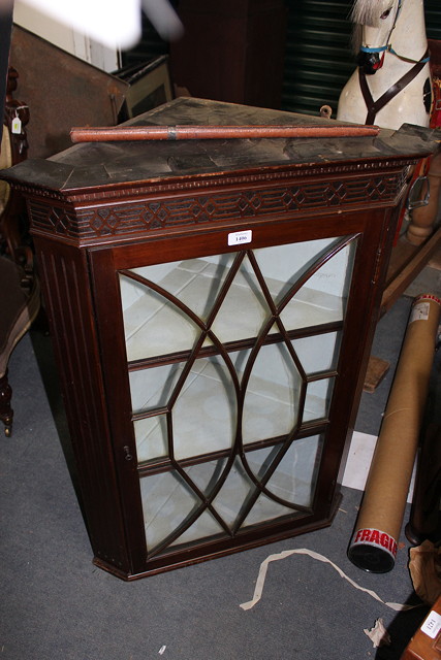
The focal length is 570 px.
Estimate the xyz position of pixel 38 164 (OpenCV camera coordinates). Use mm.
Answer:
(-285, -260, 899)

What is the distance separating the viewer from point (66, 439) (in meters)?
1.84

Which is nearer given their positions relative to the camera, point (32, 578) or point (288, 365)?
point (288, 365)

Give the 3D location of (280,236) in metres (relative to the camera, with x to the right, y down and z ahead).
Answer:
(0.11, -0.17, 1.03)

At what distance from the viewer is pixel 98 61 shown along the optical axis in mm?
2604

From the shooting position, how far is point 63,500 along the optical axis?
65.2 inches

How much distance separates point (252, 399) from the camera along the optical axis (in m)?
1.26

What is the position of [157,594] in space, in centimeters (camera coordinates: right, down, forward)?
(-16, 66, 142)

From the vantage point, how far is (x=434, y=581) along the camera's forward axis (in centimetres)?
141

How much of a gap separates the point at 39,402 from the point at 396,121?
1.52 metres

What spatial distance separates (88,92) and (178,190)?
149 cm

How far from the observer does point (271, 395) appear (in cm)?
127

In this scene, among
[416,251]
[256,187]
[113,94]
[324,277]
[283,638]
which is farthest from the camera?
[416,251]

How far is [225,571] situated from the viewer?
1.48 m

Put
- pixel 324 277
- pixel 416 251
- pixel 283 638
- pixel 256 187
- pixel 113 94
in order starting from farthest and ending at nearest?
pixel 416 251
pixel 113 94
pixel 283 638
pixel 324 277
pixel 256 187

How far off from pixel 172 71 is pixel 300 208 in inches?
84.4

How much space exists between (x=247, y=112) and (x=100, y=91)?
44.4 inches

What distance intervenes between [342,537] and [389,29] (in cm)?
148

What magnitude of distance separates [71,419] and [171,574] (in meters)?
0.57

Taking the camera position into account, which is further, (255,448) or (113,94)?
(113,94)

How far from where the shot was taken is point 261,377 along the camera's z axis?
123 centimetres

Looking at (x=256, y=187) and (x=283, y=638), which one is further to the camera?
(x=283, y=638)

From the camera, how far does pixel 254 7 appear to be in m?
2.62
